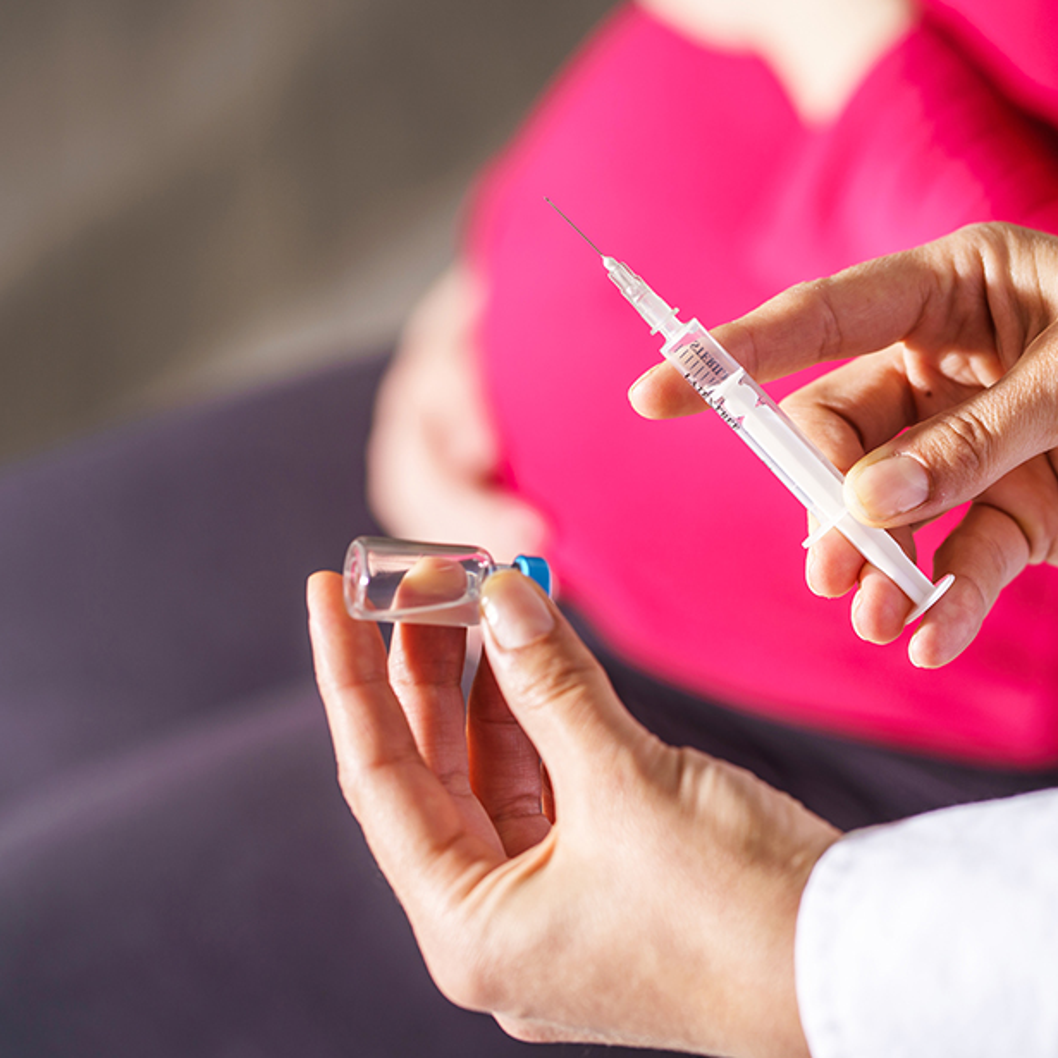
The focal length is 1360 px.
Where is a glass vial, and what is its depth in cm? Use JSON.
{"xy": [424, 580], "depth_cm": 24.1}
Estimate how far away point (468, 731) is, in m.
0.250
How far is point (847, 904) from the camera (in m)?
0.243
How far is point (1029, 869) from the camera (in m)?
0.241
